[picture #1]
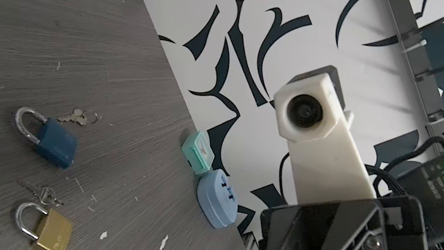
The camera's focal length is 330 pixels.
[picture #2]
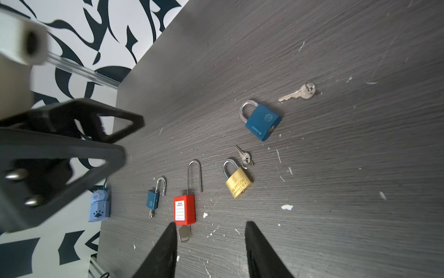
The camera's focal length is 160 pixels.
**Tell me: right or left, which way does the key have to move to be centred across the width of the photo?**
left

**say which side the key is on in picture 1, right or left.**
left

